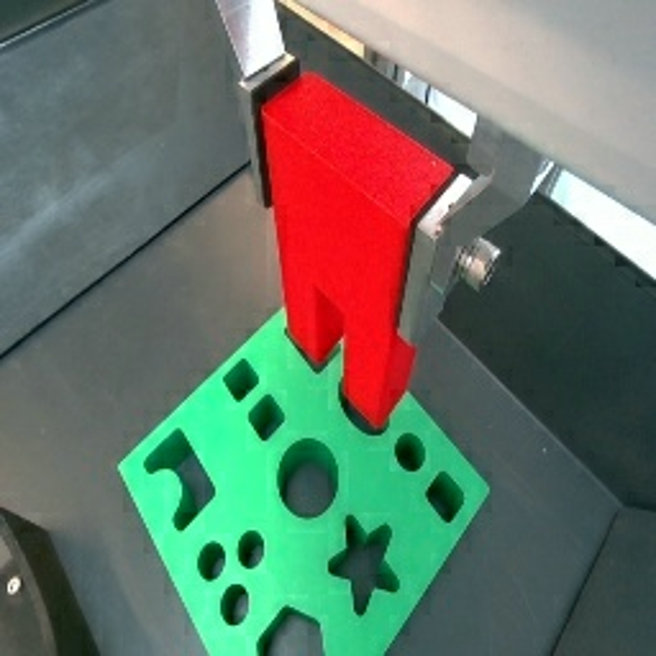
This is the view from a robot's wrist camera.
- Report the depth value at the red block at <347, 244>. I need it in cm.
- Somewhere near 13.4 centimetres.
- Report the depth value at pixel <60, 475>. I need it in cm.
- Somewhere near 39.2 centimetres.
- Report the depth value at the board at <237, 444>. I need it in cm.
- Somewhere near 35.6 centimetres.
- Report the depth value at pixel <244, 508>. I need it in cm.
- Somewhere near 33.3 centimetres.
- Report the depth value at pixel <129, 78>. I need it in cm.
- Somewhere near 49.0 centimetres.
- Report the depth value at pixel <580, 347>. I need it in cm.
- Somewhere near 35.3 centimetres.
